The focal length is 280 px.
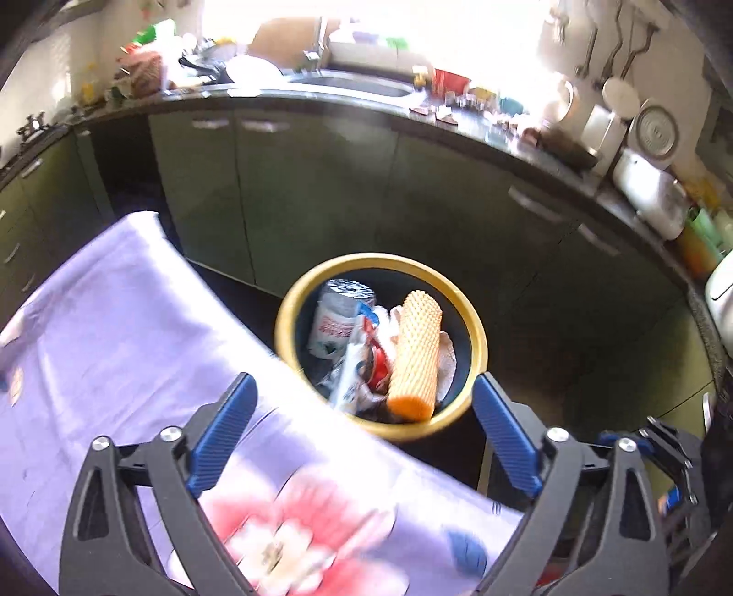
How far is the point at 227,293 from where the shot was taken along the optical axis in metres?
1.017

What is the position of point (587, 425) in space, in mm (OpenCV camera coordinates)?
(777, 435, 680)

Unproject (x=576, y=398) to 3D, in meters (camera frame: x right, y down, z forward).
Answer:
(0.804, 0.372, 0.797)

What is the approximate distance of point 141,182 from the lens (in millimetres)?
790

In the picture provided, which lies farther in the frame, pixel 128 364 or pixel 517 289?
pixel 517 289

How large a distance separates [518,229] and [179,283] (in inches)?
23.98

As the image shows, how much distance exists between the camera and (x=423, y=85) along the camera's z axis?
2.316 ft

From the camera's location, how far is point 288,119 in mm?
507

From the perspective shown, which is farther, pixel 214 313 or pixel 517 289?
pixel 517 289

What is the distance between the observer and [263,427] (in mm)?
173

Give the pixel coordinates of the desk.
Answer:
(114, 330)

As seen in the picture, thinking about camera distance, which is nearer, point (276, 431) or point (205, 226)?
point (276, 431)

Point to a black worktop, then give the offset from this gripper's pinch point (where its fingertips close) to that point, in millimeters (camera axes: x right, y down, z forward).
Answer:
[504,133], offset (336, -434, 400)

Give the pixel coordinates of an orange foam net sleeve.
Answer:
(414, 353)

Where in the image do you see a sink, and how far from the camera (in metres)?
[352,85], 0.728 metres

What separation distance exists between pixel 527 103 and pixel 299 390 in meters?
1.020

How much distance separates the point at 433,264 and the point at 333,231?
0.884ft

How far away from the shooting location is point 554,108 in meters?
0.548

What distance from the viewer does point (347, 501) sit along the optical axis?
150 millimetres

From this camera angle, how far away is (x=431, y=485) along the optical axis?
175 millimetres

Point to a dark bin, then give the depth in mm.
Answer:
(476, 330), 315 mm

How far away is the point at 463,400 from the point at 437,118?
1.635 ft

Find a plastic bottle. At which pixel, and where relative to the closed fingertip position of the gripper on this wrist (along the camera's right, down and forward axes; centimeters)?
[334,316], offset (-3.4, -1.6, 19.5)
